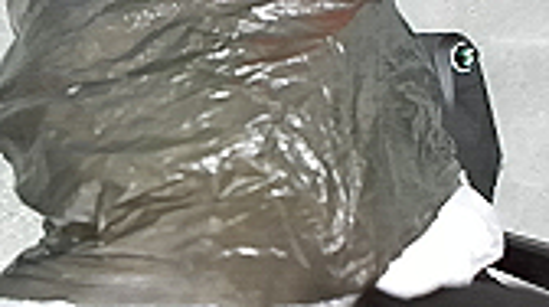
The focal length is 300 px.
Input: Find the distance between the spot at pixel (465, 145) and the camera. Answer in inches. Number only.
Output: 21.5
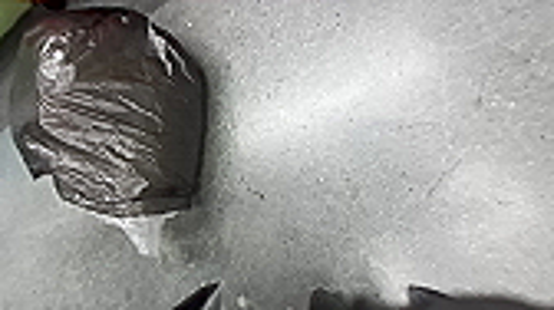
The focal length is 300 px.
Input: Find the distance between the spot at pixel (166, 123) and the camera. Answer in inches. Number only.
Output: 17.9
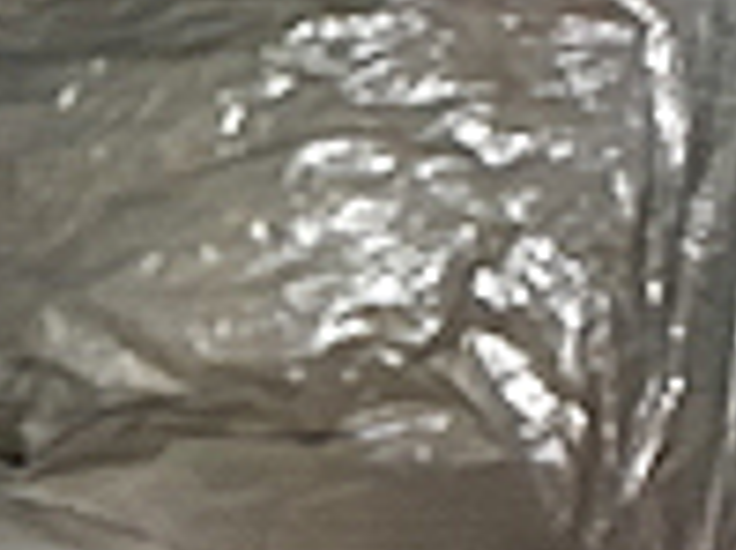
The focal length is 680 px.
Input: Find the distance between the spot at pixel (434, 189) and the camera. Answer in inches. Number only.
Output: 5.2
